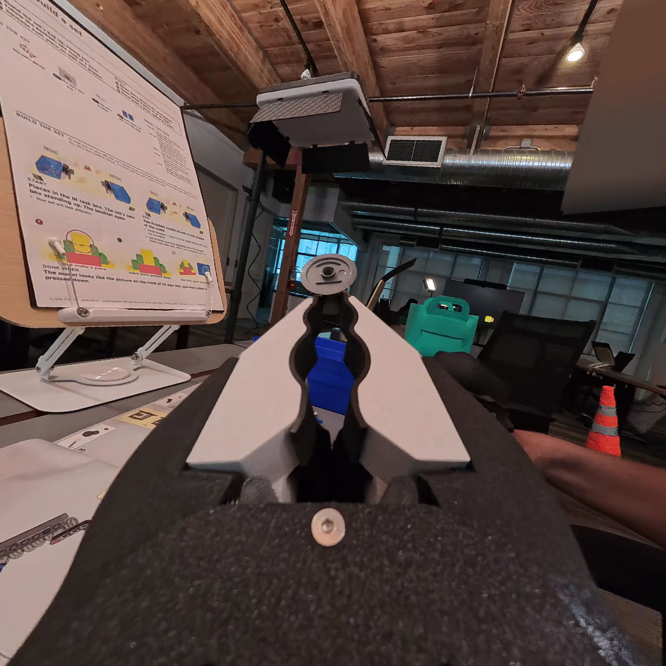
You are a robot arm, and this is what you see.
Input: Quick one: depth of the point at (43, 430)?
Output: 316 millimeters
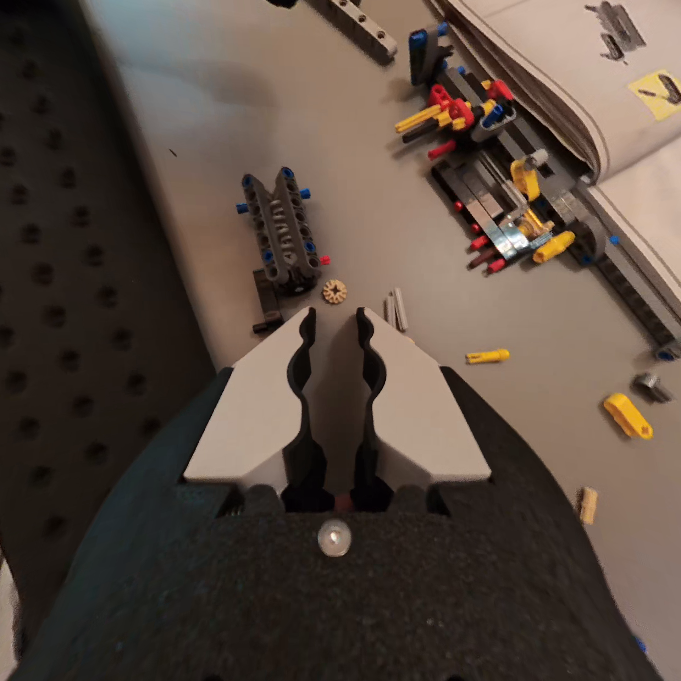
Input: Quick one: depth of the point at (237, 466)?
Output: 65 millimeters
